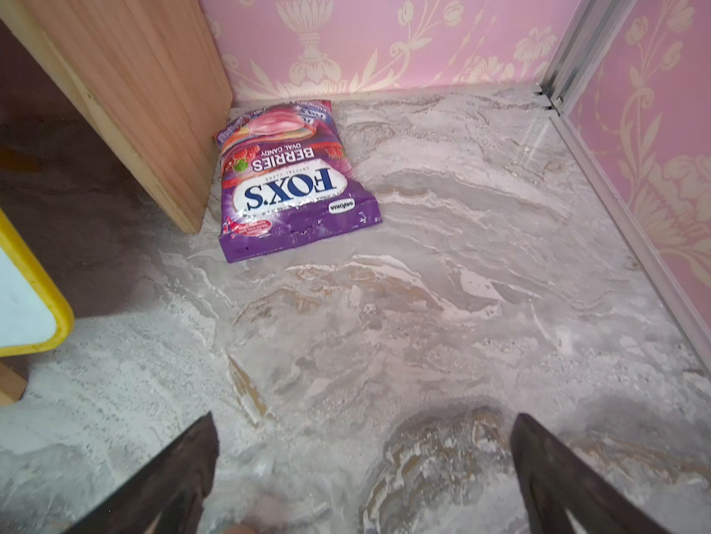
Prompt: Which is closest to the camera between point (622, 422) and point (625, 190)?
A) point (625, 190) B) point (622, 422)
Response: B

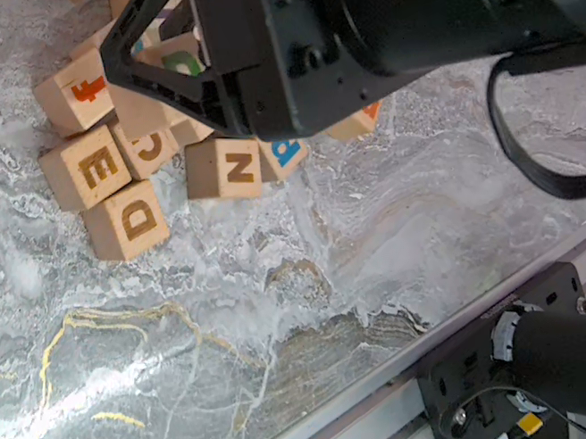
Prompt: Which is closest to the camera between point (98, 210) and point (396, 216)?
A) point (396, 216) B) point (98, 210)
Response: B

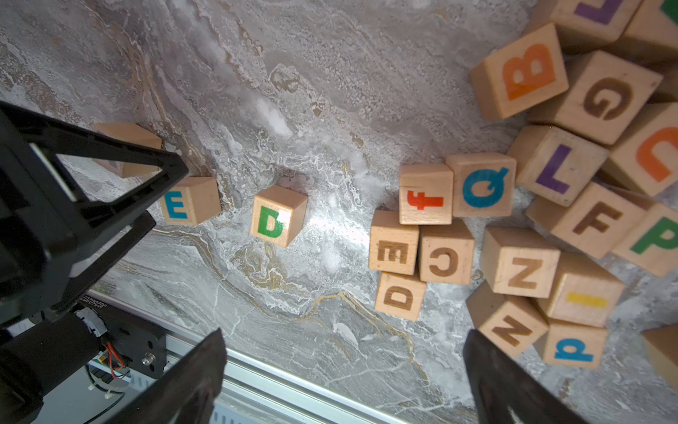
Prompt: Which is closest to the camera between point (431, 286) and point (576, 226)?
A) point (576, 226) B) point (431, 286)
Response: A

